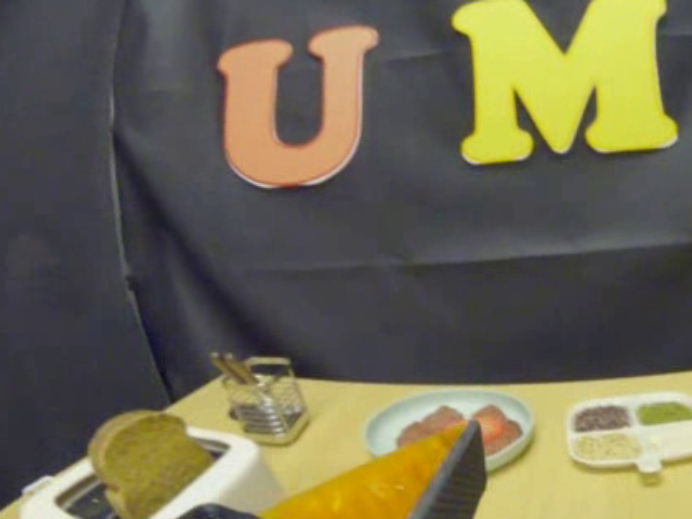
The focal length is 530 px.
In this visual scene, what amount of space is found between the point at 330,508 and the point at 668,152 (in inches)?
32.40

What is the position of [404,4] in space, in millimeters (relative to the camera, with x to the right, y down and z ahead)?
(60, -499, 836)

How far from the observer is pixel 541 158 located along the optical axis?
788mm

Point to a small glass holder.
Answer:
[266,399]

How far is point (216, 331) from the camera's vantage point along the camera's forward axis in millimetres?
1050

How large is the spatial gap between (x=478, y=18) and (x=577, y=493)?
806mm

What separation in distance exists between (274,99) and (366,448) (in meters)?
0.677

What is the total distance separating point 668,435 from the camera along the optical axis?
1.525 feet

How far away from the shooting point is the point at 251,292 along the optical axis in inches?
39.33

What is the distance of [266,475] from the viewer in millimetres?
345

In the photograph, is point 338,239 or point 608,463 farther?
point 338,239

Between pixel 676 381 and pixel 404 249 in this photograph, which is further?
pixel 404 249

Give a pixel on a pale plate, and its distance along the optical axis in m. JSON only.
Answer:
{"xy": [417, 409], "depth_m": 0.680}

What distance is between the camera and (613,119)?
730 mm

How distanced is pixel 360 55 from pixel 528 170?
1.252 feet

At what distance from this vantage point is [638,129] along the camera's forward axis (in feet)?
2.350

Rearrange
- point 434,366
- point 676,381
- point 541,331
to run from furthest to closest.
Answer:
1. point 434,366
2. point 541,331
3. point 676,381

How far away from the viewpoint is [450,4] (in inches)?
31.67

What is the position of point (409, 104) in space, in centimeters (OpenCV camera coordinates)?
(9.5, -29.2, 85.7)
